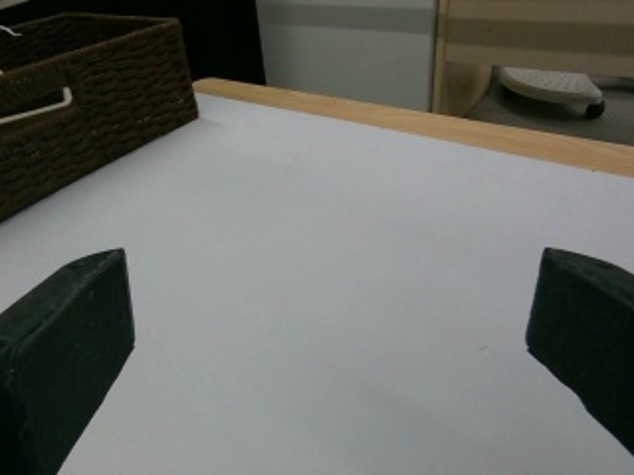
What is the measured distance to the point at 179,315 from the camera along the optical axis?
0.945 feet

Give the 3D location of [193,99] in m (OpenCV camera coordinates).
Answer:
(-0.156, -0.173, 0.532)

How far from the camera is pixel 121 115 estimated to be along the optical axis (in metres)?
0.46

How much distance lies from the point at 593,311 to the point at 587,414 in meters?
0.17

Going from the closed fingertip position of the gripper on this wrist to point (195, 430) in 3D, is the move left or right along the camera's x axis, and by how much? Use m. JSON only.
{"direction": "left", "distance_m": 0.067}

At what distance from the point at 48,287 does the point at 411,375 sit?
0.21 meters

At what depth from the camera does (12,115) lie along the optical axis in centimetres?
37.9

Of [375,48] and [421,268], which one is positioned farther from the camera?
[375,48]

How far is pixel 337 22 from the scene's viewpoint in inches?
59.03

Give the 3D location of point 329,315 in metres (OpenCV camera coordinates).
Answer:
(0.008, 0.050, 0.278)

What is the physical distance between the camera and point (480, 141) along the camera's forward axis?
46.9 centimetres

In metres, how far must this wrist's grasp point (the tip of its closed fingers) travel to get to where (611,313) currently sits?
0.06

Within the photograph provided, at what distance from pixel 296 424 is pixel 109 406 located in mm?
109

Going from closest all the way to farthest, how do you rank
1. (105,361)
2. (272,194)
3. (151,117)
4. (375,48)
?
1. (105,361)
2. (272,194)
3. (151,117)
4. (375,48)

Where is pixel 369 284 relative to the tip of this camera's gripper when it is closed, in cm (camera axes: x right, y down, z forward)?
(3.3, 2.5, 18.3)

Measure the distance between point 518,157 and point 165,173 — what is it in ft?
1.13

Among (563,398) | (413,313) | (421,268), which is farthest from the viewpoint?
(421,268)

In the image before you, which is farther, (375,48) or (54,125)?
(375,48)

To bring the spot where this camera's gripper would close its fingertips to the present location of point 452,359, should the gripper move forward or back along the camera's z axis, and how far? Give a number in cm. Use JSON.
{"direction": "forward", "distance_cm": 13.3}

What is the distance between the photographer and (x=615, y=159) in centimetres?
41.9

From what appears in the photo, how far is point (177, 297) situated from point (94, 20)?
19.06 inches

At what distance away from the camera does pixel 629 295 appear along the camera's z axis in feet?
0.25

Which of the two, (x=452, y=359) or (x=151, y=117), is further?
(x=151, y=117)

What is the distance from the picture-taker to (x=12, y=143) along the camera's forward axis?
15.18 inches

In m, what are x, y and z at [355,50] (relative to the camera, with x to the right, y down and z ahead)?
(0.135, -0.662, 1.528)

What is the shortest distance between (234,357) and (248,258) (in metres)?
0.09

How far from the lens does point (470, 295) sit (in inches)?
11.04
